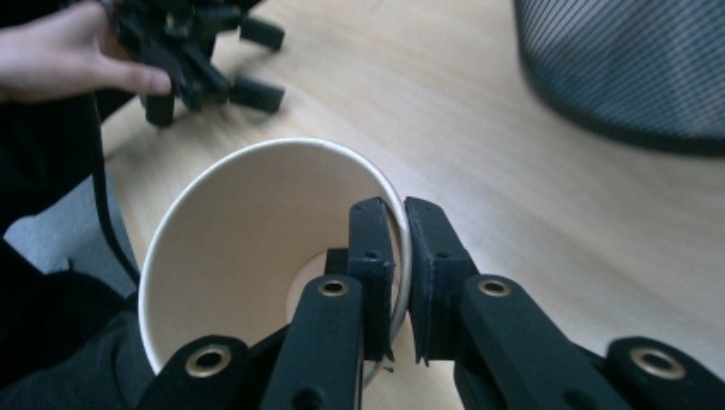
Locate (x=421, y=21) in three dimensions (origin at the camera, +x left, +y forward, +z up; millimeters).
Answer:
(-51, 315, 156)

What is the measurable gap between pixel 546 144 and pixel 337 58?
198 millimetres

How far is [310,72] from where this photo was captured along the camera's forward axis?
332 millimetres

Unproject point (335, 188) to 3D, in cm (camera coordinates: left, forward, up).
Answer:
(1.0, 15.3, 0.7)

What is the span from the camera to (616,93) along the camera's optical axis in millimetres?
176

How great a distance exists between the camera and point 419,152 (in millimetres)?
237

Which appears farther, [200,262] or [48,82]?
[48,82]

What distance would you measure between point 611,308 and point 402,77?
20.4 cm

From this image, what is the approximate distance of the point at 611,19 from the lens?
0.153 m

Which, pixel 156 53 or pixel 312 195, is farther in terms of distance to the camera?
pixel 156 53

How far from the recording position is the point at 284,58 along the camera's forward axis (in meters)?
0.362

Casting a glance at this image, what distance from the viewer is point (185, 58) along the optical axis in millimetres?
276

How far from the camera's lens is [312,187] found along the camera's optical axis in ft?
0.518

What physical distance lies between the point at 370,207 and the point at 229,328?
0.089 meters

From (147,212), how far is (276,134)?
0.124 metres

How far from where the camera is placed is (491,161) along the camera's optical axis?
0.215 meters

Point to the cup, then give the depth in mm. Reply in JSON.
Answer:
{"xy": [248, 224], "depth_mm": 162}
